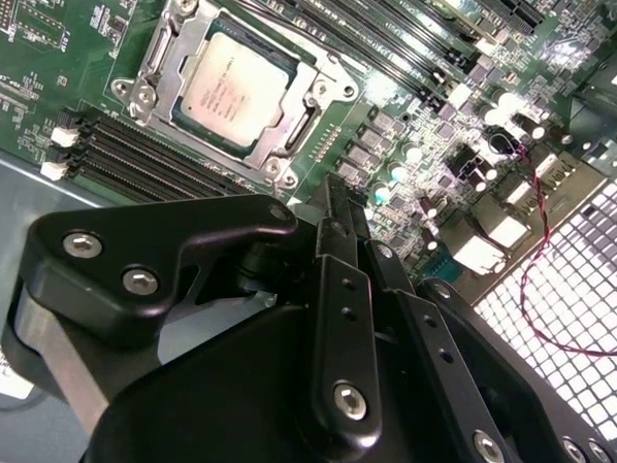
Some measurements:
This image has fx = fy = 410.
Question: Pixel column 204, row 2 vs pixel column 230, row 209: how much deeper into the scene is the first?
Answer: 2.7 in

Question: Camera-to-pixel column 191, row 269 range?
Answer: 3.6 in

Question: Does pixel column 530, row 394 lie farther from the camera than pixel column 444, row 151? (Y/N)
Answer: N

